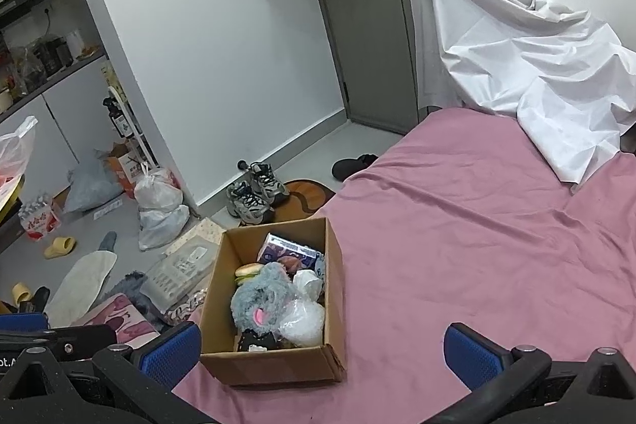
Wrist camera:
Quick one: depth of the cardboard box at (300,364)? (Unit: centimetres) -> 38.4 centimetres
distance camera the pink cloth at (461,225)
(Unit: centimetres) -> 54.9 centimetres
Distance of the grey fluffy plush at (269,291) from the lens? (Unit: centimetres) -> 46.8 centimetres
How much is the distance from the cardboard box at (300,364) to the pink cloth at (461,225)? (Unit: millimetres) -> 325 millimetres
